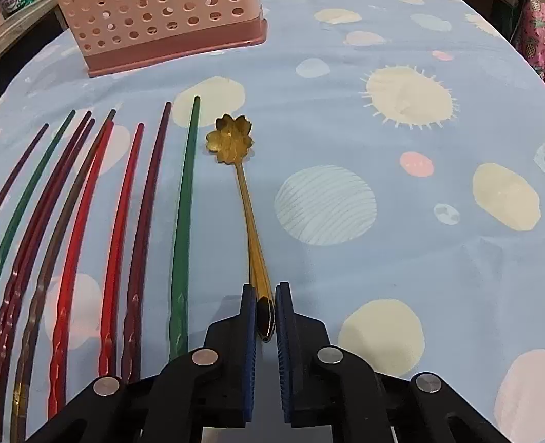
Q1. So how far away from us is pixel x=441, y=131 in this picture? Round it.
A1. 0.17 meters

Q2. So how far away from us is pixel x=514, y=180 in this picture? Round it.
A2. 0.15 meters

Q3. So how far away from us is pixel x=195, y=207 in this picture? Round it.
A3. 0.16 meters

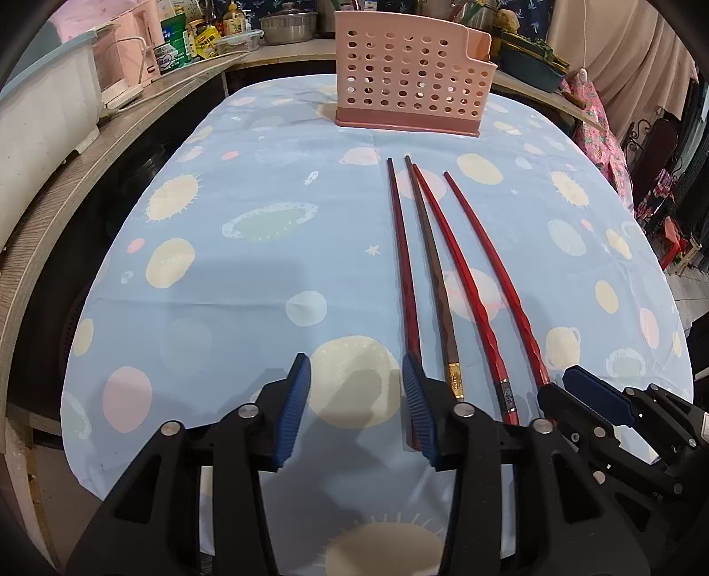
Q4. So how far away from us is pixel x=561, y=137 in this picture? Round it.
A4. 0.35 meters

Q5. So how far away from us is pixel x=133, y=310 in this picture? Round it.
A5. 0.15 meters

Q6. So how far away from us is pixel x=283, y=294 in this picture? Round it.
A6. 0.17 meters

